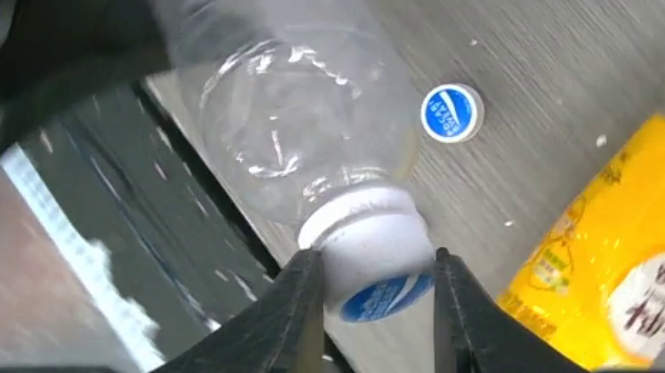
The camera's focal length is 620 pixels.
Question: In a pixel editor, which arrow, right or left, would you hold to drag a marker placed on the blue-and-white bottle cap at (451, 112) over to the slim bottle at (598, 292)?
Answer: right

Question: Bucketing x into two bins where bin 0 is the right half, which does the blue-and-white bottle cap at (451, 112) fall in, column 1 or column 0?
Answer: column 0

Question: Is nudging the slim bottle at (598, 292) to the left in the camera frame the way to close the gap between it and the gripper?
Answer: yes

